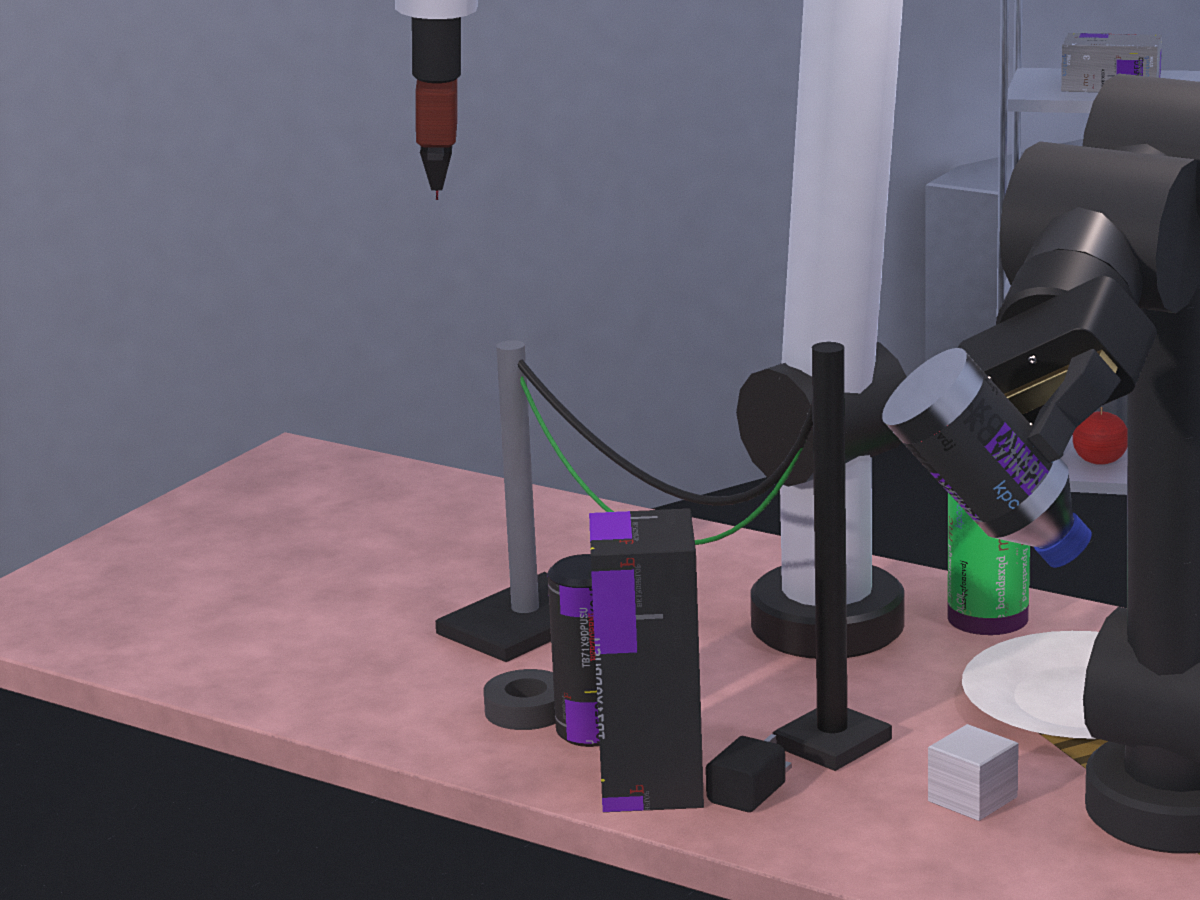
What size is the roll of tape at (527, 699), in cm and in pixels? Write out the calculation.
Real size ~ 5.1 cm
Edges: (484, 701), (553, 698)
Size in the image = sqrt((553 - 484)**2 + (701 - 698)**2) = 69 px
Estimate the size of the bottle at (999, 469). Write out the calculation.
Real size ~ 13.7 cm
Edges: (912, 372), (1076, 555)
Size in the image = sqrt((1076 - 912)**2 + (555 - 372)**2) = 246 px
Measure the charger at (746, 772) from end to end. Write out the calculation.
Real size ~ 6.2 cm
Edges: (712, 802), (779, 745)
Size in the image = sqrt((779 - 712)**2 + (802 - 745)**2) = 88 px
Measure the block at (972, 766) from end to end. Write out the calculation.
Real size ~ 6.6 cm
Edges: (972, 818), (973, 726)
Size in the image = sqrt((973 - 972)**2 + (818 - 726)**2) = 92 px
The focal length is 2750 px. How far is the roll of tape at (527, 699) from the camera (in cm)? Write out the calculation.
Depth = focal length * real size / size in the image = 2750 * 5.1 / 69 = 203.3 cm
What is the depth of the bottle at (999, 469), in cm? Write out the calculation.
Depth = focal length * real size / size in the image = 2750 * 13.7 / 246 = 153.2 cm
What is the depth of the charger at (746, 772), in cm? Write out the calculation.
Depth = focal length * real size / size in the image = 2750 * 6.2 / 88 = 193.8 cm
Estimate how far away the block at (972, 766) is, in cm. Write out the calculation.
Depth = focal length * real size / size in the image = 2750 * 6.6 / 92 = 197.3 cm
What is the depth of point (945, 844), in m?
1.85
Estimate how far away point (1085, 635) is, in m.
2.11
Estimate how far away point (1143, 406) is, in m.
1.74
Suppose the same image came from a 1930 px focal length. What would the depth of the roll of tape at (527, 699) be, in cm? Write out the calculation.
Depth = focal length * real size / size in the image = 1930 * 5.1 / 69 = 142.7 cm
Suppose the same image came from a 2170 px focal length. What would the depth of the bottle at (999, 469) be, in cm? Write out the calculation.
Depth = focal length * real size / size in the image = 2170 * 13.7 / 246 = 120.8 cm
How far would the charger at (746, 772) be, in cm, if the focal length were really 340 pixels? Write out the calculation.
Depth = focal length * real size / size in the image = 340 * 6.2 / 88 = 24.0 cm
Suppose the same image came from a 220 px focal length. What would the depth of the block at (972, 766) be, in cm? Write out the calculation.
Depth = focal length * real size / size in the image = 220 * 6.6 / 92 = 15.8 cm
